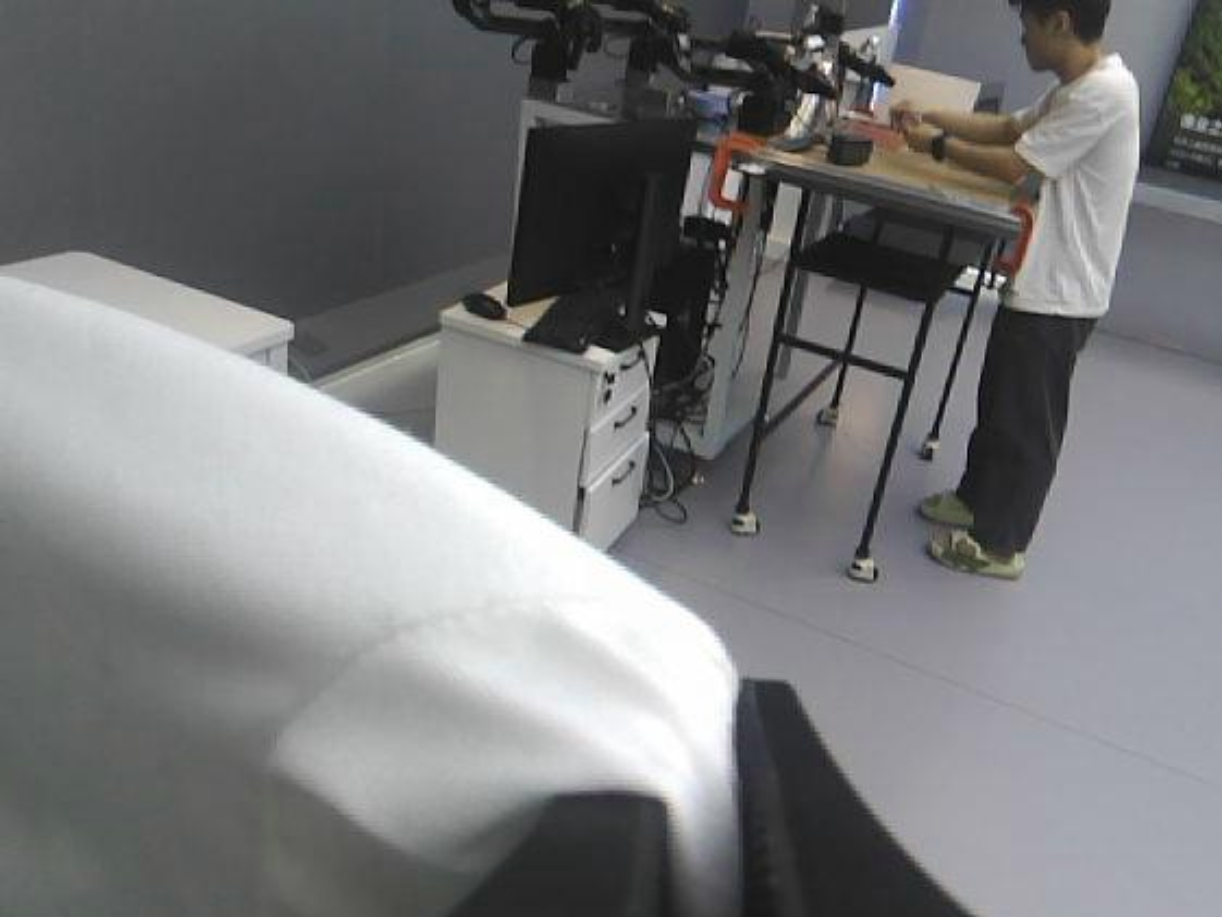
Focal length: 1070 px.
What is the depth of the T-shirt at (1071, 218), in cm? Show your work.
True size ≈ 52.1 cm
Edges: (1066, 314), (1080, 77)
Size in the image = sqrt((1080 - 1066)^2 + (314 - 77)^2) = 237 px
Depth = focal length * true size / size in the image = 1070 * 52.1 / 237 = 235.2 cm
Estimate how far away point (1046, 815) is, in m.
2.15
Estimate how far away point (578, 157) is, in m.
2.13
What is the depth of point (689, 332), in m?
3.03
